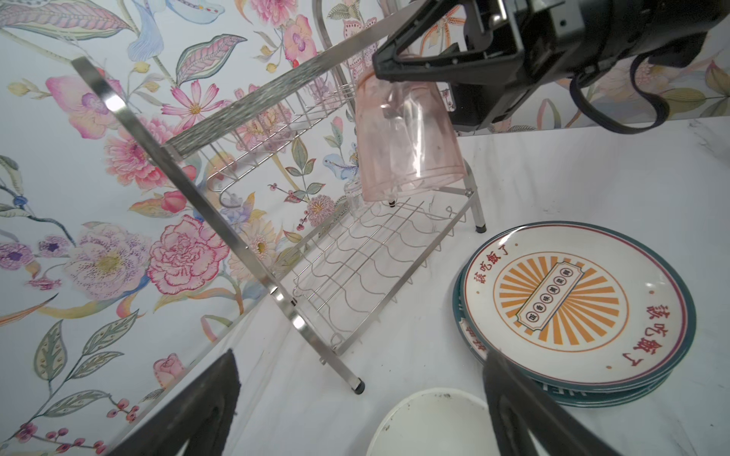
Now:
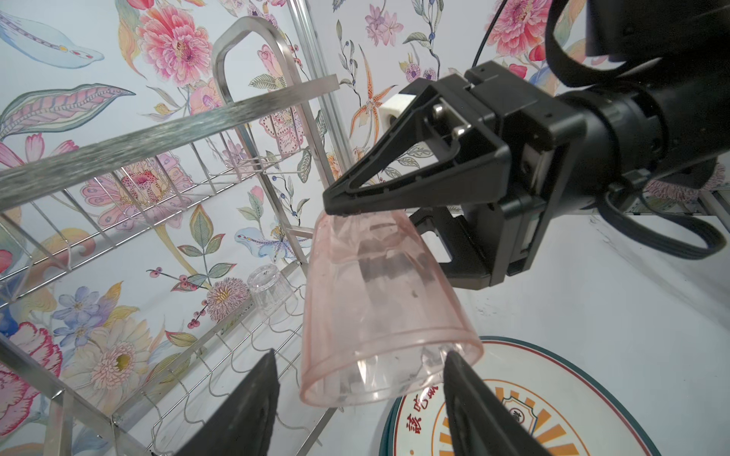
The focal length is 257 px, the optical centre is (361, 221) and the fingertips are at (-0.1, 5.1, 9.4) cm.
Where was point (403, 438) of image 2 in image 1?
[471, 285]
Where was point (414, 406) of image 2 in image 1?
[481, 268]
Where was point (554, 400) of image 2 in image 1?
[601, 261]
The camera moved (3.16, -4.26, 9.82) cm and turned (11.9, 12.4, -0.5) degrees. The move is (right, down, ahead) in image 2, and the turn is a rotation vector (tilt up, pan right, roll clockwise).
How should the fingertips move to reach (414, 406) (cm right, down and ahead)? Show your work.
In image 1: (481, 268)
Lens distortion: small, but non-square pixels can throw off triangulation
Depth: about 26.8 cm
Right of the camera: about 5.6 cm
Down from the camera: about 18.1 cm
Offset = (right, down, depth) - fingertips = (5.6, 18.1, 26.8) - (-0.1, 5.1, 9.4) = (5.7, 13.0, 17.4) cm
Between the fingers? no
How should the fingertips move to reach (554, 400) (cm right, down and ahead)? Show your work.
In image 1: (601, 261)
Lens distortion: small, but non-square pixels can throw off triangulation
Depth: about 23.8 cm
Right of the camera: about 17.9 cm
Down from the camera: about 15.6 cm
Offset = (right, down, depth) - fingertips = (17.9, 15.6, 23.8) - (-0.1, 5.1, 9.4) = (18.0, 10.5, 14.4) cm
Between the fingers? no
